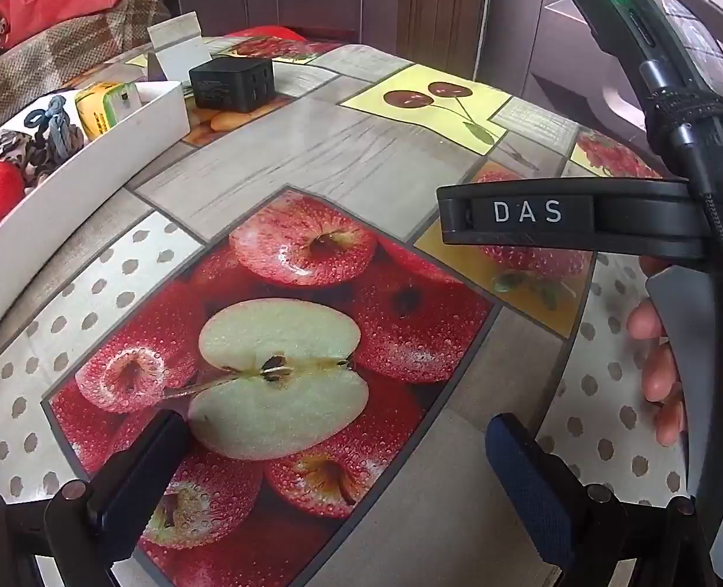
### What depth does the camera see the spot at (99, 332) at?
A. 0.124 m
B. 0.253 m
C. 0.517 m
A

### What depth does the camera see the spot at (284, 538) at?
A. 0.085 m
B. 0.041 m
A

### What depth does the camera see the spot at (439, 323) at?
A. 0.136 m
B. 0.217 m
A

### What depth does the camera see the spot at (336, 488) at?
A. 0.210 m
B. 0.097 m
B

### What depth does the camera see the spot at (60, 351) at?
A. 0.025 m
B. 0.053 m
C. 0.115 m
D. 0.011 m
C

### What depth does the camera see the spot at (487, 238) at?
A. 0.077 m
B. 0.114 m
B

